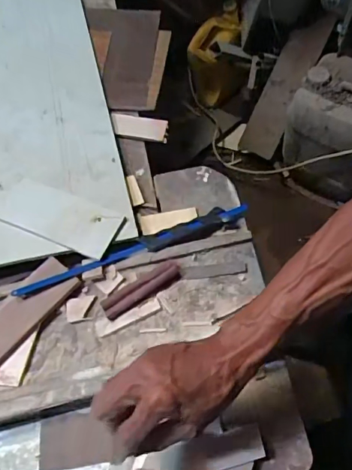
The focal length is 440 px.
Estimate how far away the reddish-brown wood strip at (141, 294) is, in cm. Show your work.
Opposite edges: (104, 312), (180, 265)
Physical size ≈ 10.8 cm
Size in the image = √((180 − 104)² + (312 − 265)²) = 89 px
Depth = focal length × physical size / size in the image = 440 × 10.8 / 89 = 53.4 cm
